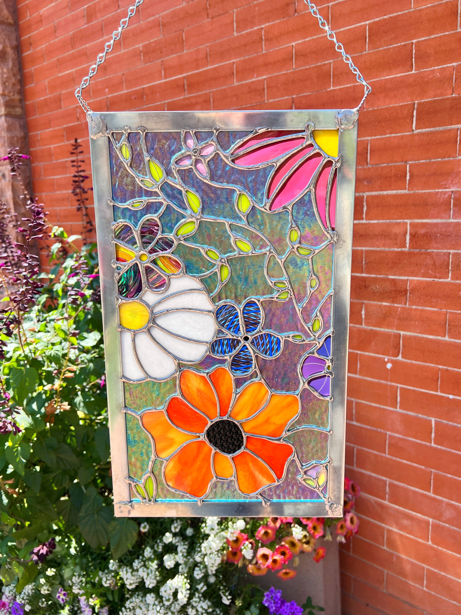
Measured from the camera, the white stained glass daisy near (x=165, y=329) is 24.2 inches away.
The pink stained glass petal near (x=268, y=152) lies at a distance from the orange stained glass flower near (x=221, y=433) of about 11.6 inches.
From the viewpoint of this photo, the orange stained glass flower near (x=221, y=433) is 25.1 inches away.
